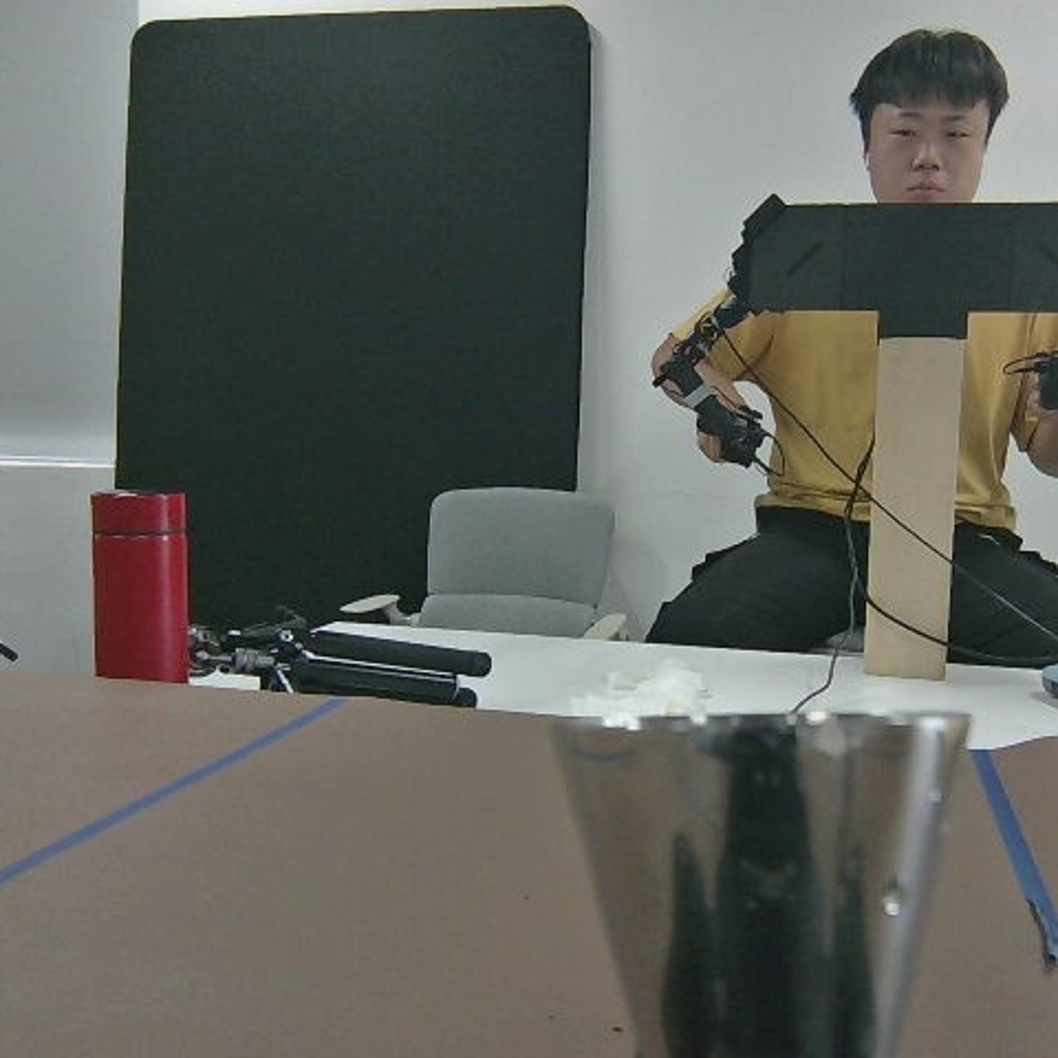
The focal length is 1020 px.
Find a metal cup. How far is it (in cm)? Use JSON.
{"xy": [763, 847], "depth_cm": 19.3}
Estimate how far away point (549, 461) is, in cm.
245.3
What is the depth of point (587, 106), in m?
2.409
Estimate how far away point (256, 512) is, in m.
2.533
